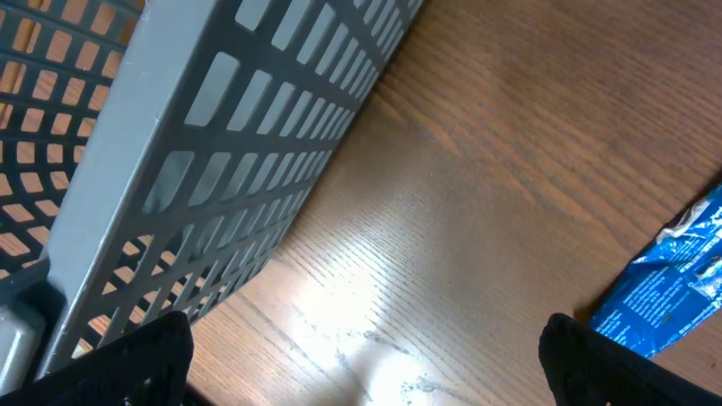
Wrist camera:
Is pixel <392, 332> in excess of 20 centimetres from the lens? yes
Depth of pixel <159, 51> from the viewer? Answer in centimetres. 9.1 centimetres
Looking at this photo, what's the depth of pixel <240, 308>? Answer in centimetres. 39.9 centimetres
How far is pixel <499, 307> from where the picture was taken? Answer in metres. 0.329 metres
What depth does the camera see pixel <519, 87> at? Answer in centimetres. 30.8 centimetres
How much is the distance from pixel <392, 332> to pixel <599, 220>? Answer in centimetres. 21.0 centimetres
